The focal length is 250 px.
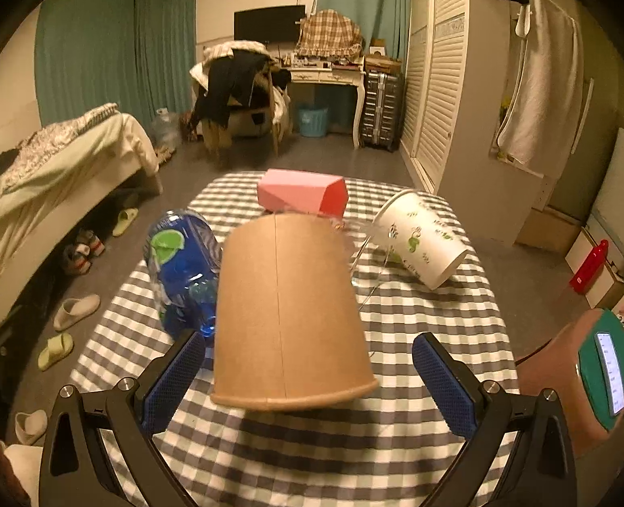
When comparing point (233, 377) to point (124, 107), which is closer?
point (233, 377)

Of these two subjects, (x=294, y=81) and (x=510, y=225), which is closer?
(x=510, y=225)

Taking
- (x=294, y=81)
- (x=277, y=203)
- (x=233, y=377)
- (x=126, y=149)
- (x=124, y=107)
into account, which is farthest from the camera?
(x=124, y=107)

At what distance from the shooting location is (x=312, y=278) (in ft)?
0.362

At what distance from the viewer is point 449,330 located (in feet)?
0.610

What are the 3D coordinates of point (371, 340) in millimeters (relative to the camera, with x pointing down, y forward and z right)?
(68, 184, 47)

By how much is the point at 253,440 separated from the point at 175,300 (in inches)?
4.08

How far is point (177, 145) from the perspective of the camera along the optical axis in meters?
2.184

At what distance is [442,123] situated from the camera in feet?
3.490

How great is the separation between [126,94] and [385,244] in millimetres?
3690

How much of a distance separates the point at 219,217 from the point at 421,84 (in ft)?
5.834

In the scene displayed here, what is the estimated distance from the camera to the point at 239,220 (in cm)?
30.0

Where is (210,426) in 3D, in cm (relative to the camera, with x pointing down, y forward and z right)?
(11.6, 12.7, -6.8)

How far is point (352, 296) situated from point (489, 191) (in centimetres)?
125.6

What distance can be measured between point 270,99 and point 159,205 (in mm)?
1021

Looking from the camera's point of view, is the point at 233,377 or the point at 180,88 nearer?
the point at 233,377

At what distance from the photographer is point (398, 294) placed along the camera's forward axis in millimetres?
218

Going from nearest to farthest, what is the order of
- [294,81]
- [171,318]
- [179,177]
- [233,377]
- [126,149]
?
[233,377], [171,318], [126,149], [179,177], [294,81]

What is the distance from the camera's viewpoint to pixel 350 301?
119mm

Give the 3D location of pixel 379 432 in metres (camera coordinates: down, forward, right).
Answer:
(0.117, 0.129, 0.045)

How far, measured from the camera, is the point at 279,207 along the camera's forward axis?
0.274m

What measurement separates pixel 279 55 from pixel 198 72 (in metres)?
1.136

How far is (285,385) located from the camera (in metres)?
0.083
